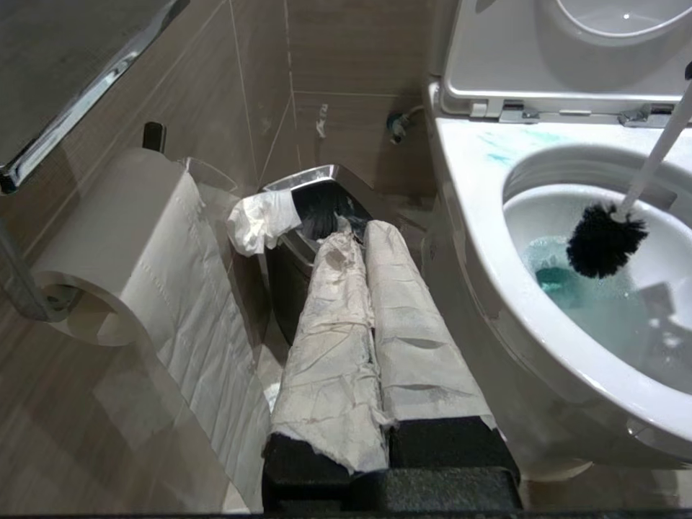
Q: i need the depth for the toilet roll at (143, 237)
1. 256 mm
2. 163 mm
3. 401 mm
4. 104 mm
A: 1.
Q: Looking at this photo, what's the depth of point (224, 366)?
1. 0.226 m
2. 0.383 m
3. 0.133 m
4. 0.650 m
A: 2.
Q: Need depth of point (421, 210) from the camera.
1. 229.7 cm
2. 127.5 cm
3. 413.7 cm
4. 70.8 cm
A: 2.
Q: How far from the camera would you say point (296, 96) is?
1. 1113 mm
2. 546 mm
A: 1.
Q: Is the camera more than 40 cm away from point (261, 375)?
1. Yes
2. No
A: 1.
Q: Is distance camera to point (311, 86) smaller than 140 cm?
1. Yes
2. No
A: 1.
